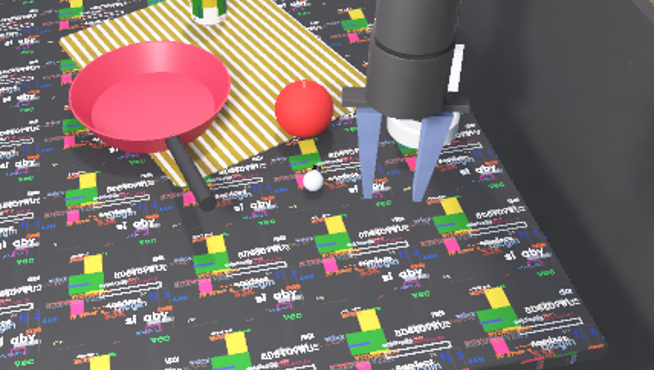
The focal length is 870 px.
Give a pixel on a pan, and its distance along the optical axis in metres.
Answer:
(153, 101), 1.313 metres

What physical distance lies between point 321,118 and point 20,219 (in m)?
0.432

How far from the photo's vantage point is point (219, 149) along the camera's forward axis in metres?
1.243

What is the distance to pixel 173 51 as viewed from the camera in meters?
1.358

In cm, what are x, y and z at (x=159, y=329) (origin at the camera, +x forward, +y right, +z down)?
(101.6, -19.7, 17.0)

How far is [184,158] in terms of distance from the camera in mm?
1144

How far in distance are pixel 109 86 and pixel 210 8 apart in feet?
0.740

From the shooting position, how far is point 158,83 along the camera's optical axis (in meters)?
1.346

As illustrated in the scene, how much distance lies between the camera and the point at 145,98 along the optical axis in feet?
4.325

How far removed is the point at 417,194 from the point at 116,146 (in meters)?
0.671

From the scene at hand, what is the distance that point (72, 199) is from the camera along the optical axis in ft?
3.831

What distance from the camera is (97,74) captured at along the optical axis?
1.321 m

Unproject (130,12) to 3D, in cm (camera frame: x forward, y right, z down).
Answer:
(150.1, -34.3, -30.0)

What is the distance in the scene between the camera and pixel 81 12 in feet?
4.921
